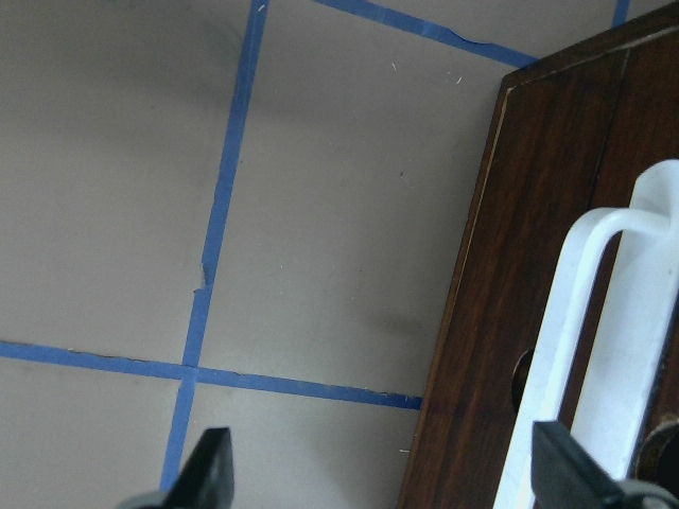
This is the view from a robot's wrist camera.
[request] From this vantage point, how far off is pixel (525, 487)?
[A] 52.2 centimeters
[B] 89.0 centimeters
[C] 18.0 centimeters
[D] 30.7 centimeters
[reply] C
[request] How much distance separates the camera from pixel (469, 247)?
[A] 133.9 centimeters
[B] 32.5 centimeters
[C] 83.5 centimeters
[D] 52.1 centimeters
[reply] B
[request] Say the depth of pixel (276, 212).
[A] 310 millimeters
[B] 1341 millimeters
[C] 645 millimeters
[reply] A
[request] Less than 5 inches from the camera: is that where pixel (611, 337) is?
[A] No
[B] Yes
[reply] A
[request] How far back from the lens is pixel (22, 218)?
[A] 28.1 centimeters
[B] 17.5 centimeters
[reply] A
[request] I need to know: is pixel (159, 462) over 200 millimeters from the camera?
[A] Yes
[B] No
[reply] A
